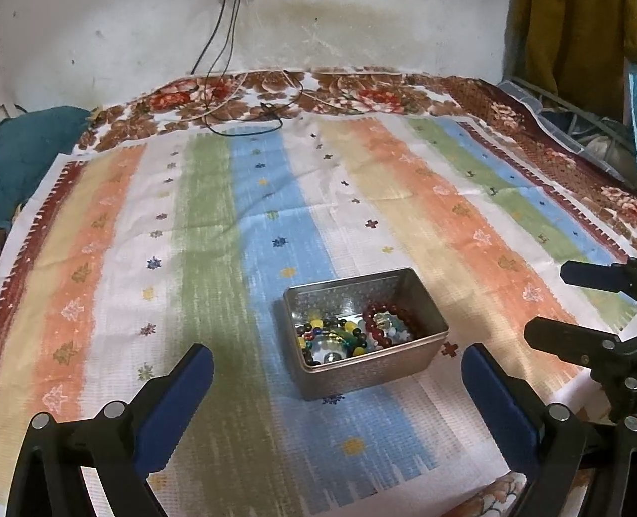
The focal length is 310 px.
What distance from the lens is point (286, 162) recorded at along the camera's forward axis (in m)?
0.60

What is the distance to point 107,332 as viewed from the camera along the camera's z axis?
0.30 metres

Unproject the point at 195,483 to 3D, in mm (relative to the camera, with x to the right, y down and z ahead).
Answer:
(-110, 192, 197)

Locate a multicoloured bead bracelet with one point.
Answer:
[327, 332]

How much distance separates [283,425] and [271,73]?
100.3 cm

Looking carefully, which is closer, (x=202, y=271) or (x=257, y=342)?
(x=257, y=342)

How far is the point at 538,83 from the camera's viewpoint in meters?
0.90

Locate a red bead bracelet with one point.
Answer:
(383,319)

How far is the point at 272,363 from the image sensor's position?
0.30m

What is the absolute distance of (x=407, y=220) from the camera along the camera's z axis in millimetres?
477

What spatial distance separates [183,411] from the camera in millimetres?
84

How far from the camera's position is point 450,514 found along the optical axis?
6.62 inches

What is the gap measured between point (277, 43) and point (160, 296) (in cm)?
91.8

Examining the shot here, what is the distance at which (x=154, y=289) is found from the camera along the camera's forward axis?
1.170ft

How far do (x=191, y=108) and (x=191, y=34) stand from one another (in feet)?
0.92

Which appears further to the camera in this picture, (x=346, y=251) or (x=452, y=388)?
(x=346, y=251)

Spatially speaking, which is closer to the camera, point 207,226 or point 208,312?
point 208,312

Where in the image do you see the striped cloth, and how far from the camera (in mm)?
(242, 241), 432 mm

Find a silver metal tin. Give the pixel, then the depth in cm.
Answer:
(371, 373), 26.3 cm

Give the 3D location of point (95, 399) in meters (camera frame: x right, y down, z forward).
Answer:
(-0.240, 0.147, 0.239)

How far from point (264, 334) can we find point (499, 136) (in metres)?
1.01
